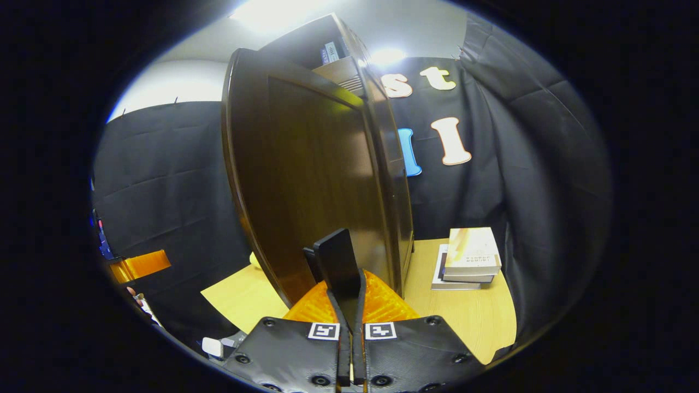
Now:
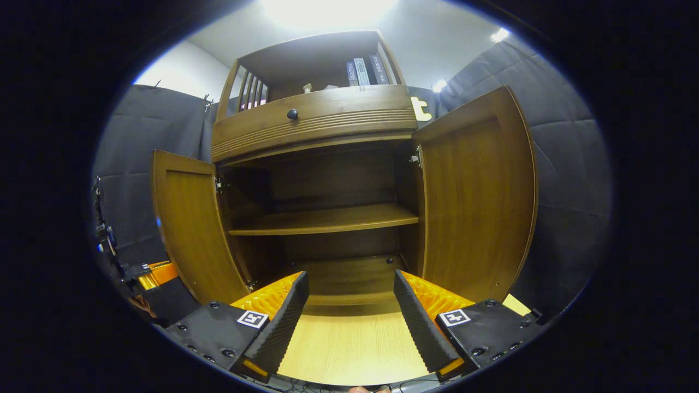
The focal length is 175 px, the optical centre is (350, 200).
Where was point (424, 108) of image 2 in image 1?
[445, 77]
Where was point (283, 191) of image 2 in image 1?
hidden
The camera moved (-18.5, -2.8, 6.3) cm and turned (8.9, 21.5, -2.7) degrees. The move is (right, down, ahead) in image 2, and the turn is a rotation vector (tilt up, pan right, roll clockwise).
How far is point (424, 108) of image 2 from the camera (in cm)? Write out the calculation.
Match in image 1: (445, 77)
Lens distortion: too large to triangulate
Estimated depth ≈ 100.2 cm
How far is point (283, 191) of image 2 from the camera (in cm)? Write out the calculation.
Match in image 1: hidden, so can't triangulate
Estimated depth ≈ 68.2 cm
